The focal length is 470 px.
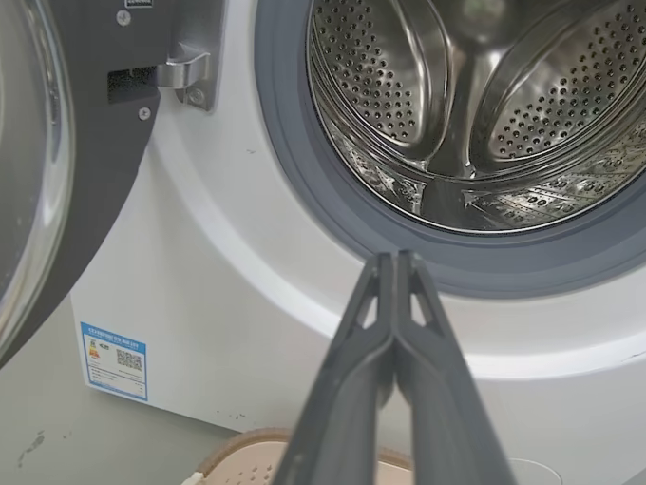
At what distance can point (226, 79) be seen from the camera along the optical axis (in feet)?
1.12

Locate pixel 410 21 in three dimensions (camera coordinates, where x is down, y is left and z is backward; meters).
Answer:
(-0.299, -0.117, -0.621)

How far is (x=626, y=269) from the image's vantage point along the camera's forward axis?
0.34 meters

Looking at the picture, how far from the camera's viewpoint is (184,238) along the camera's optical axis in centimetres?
40.7

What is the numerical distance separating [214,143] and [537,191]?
1.648ft

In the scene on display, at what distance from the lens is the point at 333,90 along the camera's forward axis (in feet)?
2.34

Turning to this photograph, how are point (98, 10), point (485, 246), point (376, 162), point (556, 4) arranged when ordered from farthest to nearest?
point (376, 162) → point (556, 4) → point (485, 246) → point (98, 10)

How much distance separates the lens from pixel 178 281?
0.44 metres

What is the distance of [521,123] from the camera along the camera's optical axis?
67.2 centimetres

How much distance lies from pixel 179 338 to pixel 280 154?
0.23 meters

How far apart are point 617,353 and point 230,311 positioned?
345mm

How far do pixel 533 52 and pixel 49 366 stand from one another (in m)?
0.74

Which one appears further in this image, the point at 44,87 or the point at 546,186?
the point at 546,186

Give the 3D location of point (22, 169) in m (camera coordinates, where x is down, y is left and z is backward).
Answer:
(-0.026, 0.108, -0.188)

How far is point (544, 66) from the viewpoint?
2.030ft

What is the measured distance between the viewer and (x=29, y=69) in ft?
0.55

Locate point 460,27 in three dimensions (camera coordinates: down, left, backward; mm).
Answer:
(-291, -183, -611)

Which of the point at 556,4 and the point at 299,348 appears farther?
the point at 556,4

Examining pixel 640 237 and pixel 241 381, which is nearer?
pixel 640 237

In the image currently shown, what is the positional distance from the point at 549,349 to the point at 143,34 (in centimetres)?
39.0

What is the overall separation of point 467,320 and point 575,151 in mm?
405

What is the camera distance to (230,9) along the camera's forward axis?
0.31m

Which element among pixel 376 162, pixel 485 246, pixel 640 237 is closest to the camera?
pixel 640 237
